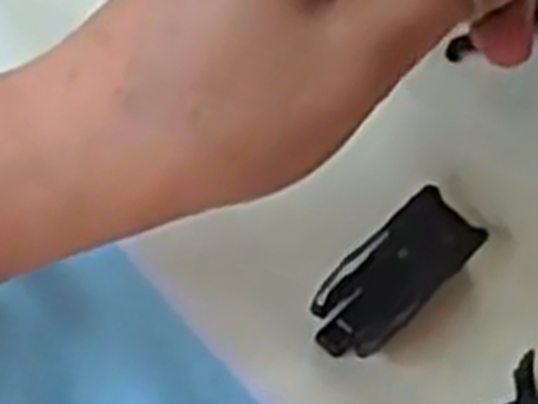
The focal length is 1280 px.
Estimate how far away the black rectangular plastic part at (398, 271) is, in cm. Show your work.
Edge pixels: (454, 210), (321, 347)
Actual size ~ 4.7 cm
Size in pixels = sqrt((454 - 321)**2 + (347 - 210)**2) = 191 px
Depth = focal length * actual size / size in pixels = 1280 * 4.7 / 191 = 31.5 cm
